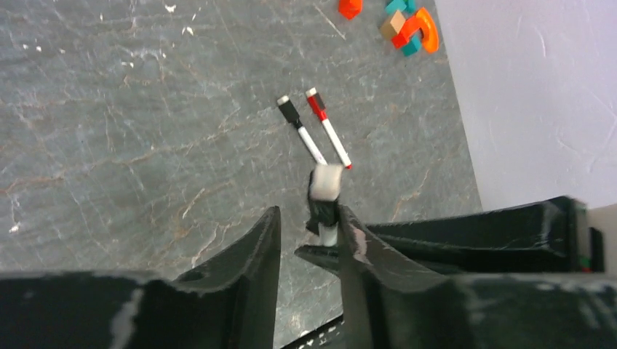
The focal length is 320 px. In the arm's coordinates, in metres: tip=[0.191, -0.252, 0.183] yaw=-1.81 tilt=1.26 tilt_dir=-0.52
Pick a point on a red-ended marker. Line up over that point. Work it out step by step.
Red-ended marker: pixel (313, 98)
Where the gripper would land: (186, 237)
Offset right in the picture ~ 0.132 m
Offset up in the picture ~ 0.174 m
Picture right, in the arm's axes = (cos(yaw), sin(yaw)) = (cos(-1.81), sin(-1.81)) = (-0.237, -0.972)
Picture up, in the arm's axes = (-sin(yaw), cos(yaw)) = (0.972, -0.237)
Move = offset right * picture right + offset up * picture up = 0.132 * (-0.237, -0.972) + 0.174 * (0.972, -0.237) = (0.138, -0.170) m
Target = tip + move = (0.191, -0.252) + (0.138, -0.170) = (0.329, -0.422) m
Length of the move = sqrt(0.138**2 + (-0.170)**2) = 0.219 m
Lined up before moving (within 0.02 m)? 0.219 >= 0.02, so no
